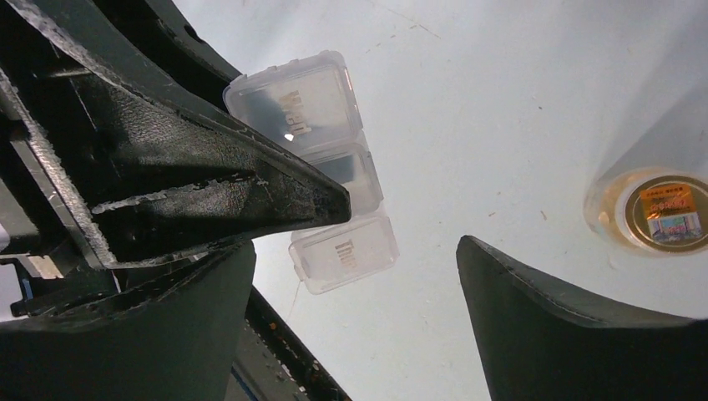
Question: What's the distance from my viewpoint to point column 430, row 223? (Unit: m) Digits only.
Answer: 0.308

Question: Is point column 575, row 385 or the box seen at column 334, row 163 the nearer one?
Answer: point column 575, row 385

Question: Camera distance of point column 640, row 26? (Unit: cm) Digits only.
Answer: 24.4

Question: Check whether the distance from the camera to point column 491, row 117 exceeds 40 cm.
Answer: No.

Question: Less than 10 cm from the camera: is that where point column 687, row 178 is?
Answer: No.

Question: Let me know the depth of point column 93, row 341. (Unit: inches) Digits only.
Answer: 2.3

